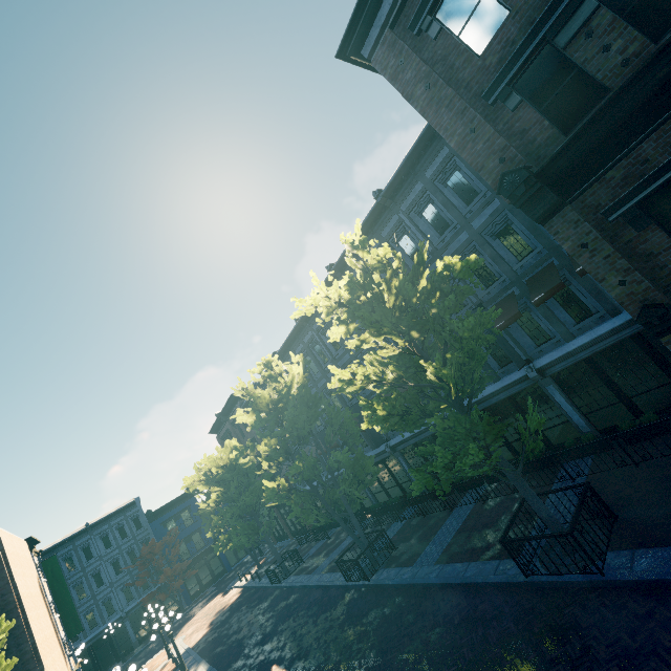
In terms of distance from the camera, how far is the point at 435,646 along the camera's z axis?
889 centimetres

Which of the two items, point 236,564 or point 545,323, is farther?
point 236,564

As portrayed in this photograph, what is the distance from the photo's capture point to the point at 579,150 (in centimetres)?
723

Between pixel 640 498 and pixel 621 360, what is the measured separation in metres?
4.65

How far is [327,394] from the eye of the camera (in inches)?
936

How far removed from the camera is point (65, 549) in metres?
36.1

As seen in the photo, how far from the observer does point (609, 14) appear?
21.7 feet

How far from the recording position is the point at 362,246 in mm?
7633

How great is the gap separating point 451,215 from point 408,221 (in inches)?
82.1

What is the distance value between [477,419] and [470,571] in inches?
186

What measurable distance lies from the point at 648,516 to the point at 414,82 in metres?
12.7

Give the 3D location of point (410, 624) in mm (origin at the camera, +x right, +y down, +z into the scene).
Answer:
(2318, 8932, 10375)

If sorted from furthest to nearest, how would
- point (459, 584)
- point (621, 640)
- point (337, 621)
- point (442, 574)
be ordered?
point (337, 621) → point (442, 574) → point (459, 584) → point (621, 640)

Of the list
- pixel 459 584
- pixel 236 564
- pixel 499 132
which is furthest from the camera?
pixel 236 564

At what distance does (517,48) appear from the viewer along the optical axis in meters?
7.56

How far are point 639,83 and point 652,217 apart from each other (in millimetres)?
2597

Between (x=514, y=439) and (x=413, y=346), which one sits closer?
(x=413, y=346)

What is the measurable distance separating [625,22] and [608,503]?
1139 cm

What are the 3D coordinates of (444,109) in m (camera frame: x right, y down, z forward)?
(2.91, -6.05, 8.98)

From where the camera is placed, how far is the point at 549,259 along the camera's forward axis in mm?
11969

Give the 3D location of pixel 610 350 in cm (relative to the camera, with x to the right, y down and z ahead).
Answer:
(950, 52, 1158)

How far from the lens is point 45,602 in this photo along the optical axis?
2073 cm

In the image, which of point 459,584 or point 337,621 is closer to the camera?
point 459,584
